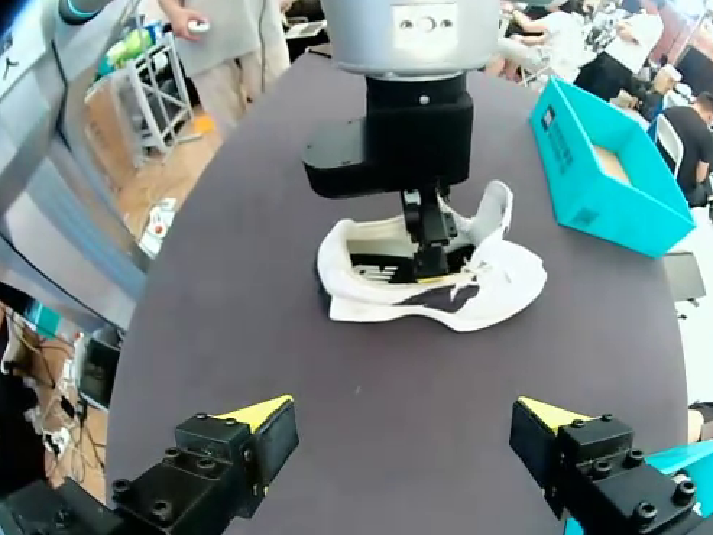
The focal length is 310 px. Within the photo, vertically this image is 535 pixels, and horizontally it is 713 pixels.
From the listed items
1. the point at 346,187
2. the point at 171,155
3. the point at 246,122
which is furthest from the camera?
the point at 171,155

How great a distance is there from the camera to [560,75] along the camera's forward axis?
1577mm

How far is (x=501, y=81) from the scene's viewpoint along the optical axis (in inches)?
28.25

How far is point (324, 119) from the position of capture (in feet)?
1.849

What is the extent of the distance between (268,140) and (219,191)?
14.1 centimetres

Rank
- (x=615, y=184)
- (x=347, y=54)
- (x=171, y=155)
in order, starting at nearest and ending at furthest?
(x=347, y=54)
(x=615, y=184)
(x=171, y=155)

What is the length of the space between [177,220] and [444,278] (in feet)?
1.398

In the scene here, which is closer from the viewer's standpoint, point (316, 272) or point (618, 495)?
point (618, 495)

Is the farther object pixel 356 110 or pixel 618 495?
pixel 356 110

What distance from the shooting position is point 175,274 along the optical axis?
0.394 meters

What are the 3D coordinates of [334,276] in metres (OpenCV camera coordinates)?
(-0.022, 0.009, 0.301)

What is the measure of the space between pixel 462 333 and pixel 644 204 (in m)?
0.397

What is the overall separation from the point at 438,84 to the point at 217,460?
19.0cm

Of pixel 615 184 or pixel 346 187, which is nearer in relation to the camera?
pixel 346 187

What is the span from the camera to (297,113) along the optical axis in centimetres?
57.7

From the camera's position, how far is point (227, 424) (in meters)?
0.078

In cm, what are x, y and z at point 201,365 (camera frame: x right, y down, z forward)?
(-19.9, 11.5, 33.4)

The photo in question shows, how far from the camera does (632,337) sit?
0.340 metres

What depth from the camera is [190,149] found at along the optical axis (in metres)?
1.687

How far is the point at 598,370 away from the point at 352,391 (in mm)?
354

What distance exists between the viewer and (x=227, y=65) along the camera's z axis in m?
0.806

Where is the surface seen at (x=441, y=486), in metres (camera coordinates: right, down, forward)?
(0.086, 0.244, 0.265)

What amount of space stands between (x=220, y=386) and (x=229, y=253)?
0.182m
